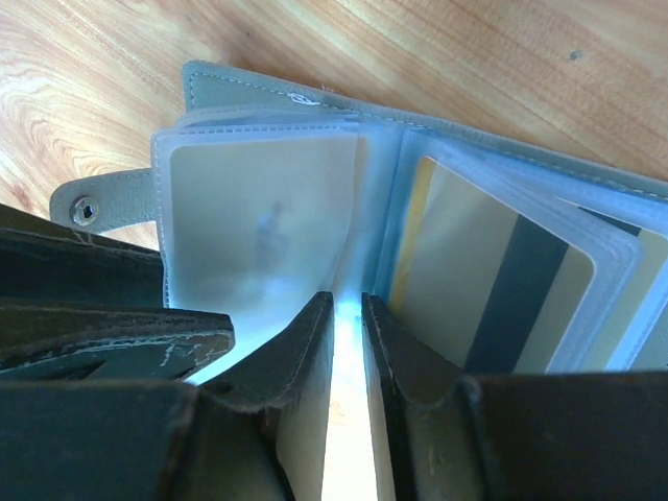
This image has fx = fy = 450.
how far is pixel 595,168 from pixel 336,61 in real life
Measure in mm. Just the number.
74
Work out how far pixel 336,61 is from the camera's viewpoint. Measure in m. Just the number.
0.127
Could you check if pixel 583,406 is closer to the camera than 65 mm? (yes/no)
Yes
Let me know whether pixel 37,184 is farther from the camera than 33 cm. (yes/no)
No
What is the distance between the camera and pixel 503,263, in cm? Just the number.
9.7
